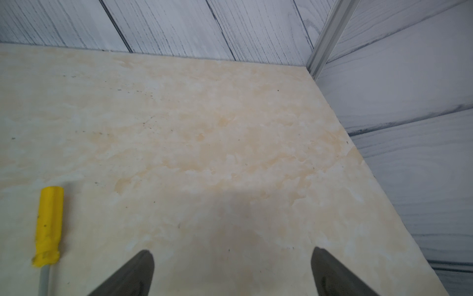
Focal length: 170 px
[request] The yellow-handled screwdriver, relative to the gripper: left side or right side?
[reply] left
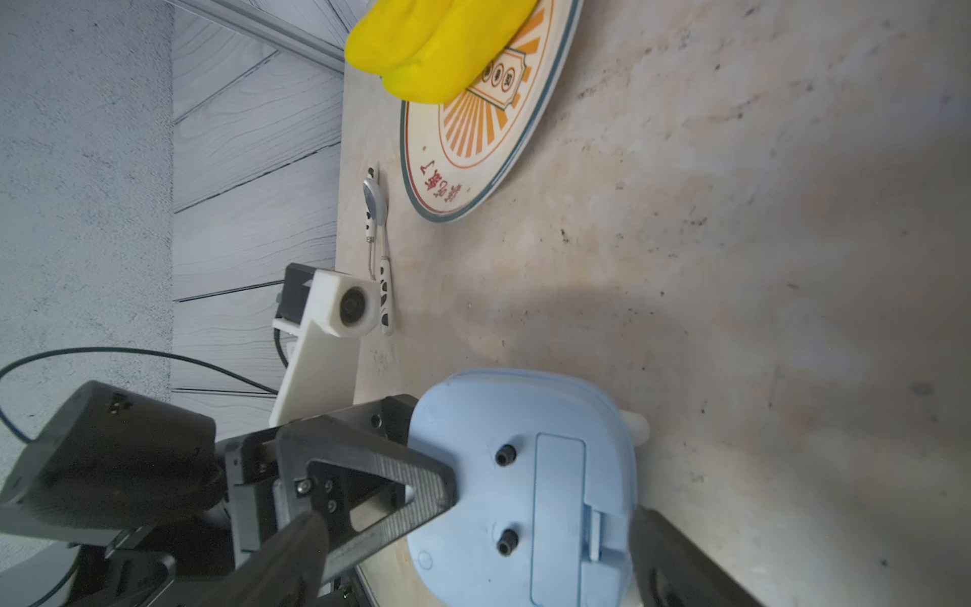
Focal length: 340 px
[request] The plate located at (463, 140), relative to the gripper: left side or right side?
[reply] left
